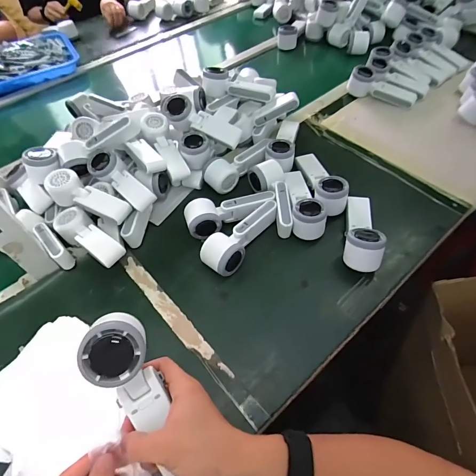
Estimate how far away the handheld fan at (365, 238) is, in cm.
55.5
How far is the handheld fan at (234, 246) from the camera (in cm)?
56.4
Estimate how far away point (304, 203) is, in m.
0.578
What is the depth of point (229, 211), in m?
0.578
